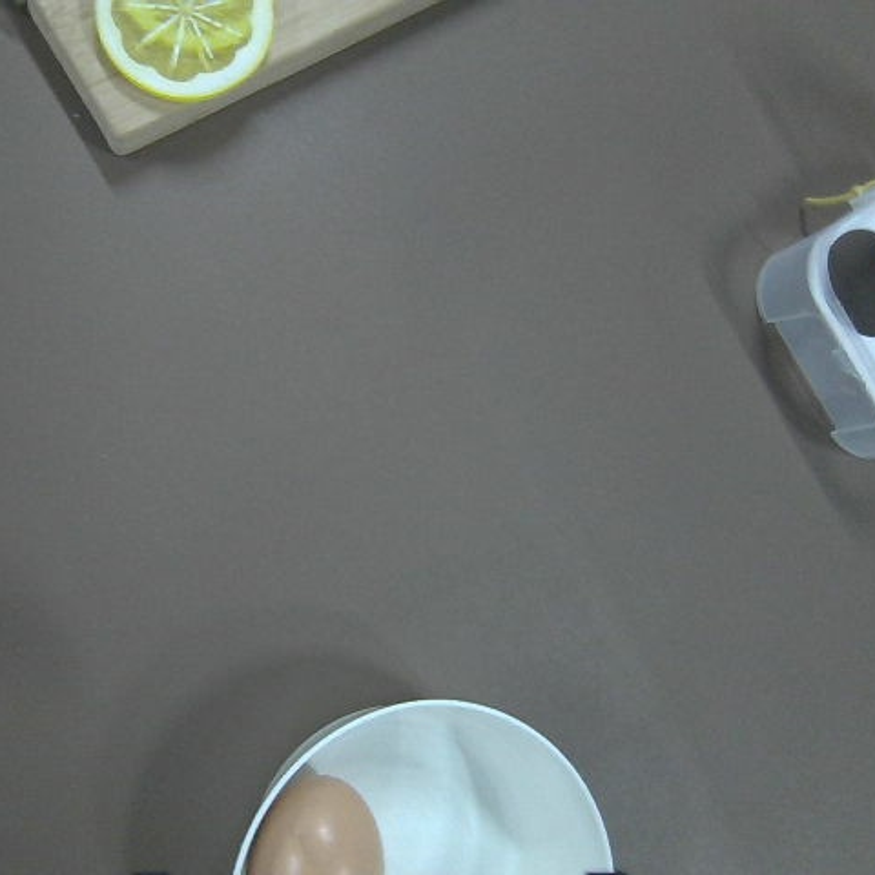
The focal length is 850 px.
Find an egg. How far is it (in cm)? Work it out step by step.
Location: (318, 830)
Edges: (261, 823), (376, 823)
Apparent size = 376 - 261 = 115 px
Actual size ≈ 3.6 cm
Distance from the camera = focal length · actual size / apparent size = 850 · 3.6 / 115 = 26.6 cm
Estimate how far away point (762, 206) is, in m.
0.352
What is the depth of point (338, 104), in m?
0.319
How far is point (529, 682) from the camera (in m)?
0.313
